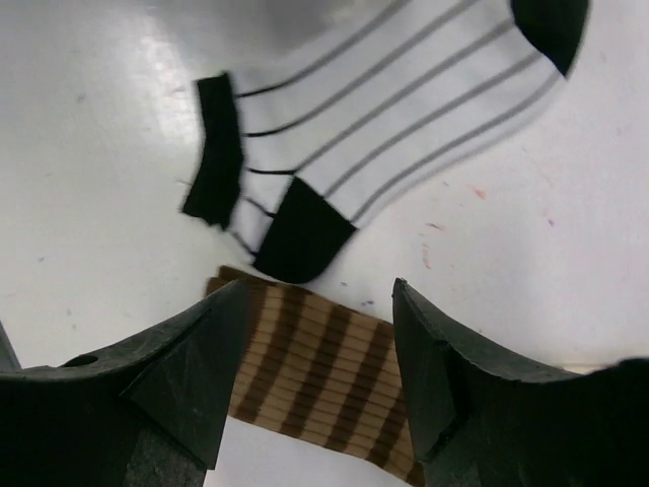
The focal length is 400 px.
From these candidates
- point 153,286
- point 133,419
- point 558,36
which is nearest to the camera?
point 133,419

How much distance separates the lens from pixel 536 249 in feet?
0.68

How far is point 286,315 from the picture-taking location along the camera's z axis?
0.648 ft

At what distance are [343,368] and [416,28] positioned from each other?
16.8 cm

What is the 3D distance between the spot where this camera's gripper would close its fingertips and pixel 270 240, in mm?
45

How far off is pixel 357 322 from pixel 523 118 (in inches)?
5.08

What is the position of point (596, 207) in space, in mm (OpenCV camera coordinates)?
(136, -18, 203)

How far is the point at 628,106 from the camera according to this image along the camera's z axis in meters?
0.20

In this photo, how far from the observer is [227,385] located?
0.405ft

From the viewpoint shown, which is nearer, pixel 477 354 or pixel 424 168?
pixel 477 354

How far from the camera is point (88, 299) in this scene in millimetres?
198

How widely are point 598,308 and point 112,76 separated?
0.27m

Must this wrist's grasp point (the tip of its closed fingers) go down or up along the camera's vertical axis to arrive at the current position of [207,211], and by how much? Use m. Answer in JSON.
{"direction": "up", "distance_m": 0.033}

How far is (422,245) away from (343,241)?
42mm

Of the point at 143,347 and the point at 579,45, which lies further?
the point at 579,45

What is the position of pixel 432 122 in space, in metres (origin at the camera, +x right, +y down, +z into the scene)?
(0.048, -0.057, 0.191)

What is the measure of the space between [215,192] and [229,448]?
140 millimetres

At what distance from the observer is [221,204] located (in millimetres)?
187

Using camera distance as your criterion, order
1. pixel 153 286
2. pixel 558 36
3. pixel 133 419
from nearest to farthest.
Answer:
pixel 133 419
pixel 558 36
pixel 153 286

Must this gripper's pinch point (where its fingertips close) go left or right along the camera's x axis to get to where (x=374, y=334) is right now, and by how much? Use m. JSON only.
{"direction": "right", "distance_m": 0.026}

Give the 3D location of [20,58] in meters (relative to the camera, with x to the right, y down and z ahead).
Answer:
(-0.140, -0.082, 0.177)

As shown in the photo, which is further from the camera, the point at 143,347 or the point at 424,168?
the point at 424,168

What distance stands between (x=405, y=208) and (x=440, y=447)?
132mm

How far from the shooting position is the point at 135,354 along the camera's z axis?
0.08 m

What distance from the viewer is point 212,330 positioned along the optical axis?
4.24 inches

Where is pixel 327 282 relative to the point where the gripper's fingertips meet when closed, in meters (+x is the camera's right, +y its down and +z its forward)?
(0.002, 0.002, 0.054)

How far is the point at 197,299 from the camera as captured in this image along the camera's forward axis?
0.20 m
